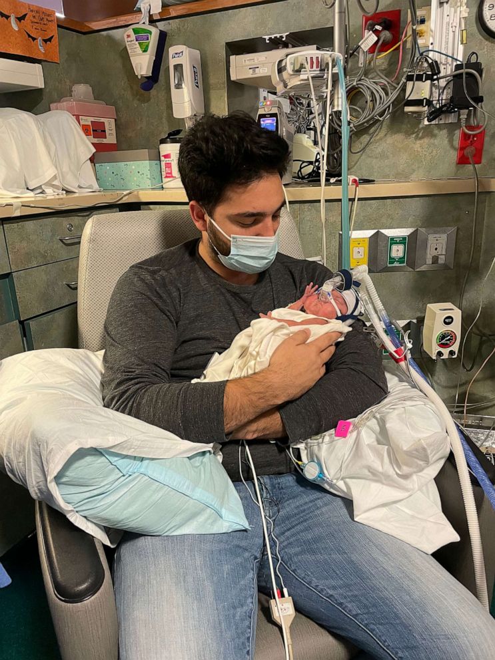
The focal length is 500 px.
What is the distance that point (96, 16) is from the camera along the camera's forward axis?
236cm

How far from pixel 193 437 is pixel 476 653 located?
0.59m

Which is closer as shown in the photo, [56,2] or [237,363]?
[237,363]

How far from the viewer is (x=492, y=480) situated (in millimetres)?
946

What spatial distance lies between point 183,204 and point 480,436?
4.99 feet

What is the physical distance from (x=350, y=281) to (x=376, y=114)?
1085 mm

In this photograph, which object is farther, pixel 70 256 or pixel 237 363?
pixel 70 256

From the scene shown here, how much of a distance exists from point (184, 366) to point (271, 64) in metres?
1.47

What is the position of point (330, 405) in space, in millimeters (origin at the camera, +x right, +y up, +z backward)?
(184, -167, -1096)

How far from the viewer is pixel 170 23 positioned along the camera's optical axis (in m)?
2.25

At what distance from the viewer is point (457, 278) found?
75.4 inches

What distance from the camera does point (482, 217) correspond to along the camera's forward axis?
5.99ft

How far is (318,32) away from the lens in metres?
2.10

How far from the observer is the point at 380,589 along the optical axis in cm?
87

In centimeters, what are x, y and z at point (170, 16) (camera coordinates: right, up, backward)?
(-34, 140, -221)

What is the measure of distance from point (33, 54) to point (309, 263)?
1.62m

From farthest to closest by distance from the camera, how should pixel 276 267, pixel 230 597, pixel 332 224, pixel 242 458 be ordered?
pixel 332 224
pixel 276 267
pixel 242 458
pixel 230 597

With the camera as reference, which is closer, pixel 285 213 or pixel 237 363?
pixel 237 363

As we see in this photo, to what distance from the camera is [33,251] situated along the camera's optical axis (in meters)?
1.72

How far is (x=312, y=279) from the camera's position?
4.46 ft

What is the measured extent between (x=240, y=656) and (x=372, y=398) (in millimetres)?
577

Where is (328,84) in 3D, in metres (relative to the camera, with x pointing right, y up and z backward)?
(0.24, 0.74, -1.49)

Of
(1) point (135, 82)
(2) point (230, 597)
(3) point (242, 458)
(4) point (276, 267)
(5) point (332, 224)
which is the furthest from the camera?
(1) point (135, 82)
